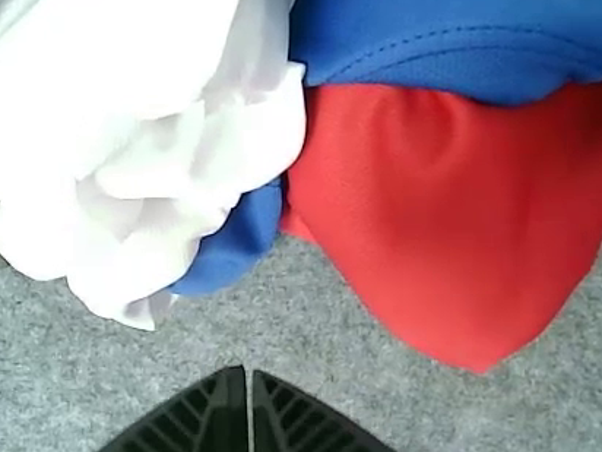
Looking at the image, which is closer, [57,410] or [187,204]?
[187,204]

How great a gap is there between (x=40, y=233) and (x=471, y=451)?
167 mm

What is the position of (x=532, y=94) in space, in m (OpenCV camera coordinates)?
(0.056, -0.032, 0.165)

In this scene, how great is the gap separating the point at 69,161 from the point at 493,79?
0.10 metres

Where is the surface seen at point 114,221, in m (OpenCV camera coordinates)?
(-0.047, -0.001, 0.165)

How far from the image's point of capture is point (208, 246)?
7.96 inches

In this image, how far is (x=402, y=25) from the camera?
0.15m

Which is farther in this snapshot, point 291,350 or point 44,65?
point 291,350

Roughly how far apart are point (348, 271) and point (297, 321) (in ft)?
0.19

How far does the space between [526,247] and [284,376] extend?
0.11m

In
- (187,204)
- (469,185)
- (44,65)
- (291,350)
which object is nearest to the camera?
(44,65)

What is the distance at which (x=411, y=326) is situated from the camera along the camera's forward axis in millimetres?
188

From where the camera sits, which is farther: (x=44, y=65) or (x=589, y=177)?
(x=589, y=177)

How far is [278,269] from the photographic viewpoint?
9.55 inches

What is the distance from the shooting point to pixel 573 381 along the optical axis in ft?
0.75

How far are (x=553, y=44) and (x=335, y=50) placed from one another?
50mm

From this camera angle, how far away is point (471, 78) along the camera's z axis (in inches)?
6.29

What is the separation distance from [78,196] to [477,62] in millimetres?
97

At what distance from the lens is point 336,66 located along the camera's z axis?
16.6cm

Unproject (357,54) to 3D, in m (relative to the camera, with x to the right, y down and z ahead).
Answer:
(0.013, -0.041, 0.162)

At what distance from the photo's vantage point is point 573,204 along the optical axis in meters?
0.17

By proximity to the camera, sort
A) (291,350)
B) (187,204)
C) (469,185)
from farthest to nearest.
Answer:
(291,350) > (187,204) > (469,185)

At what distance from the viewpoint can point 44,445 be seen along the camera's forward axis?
268 mm
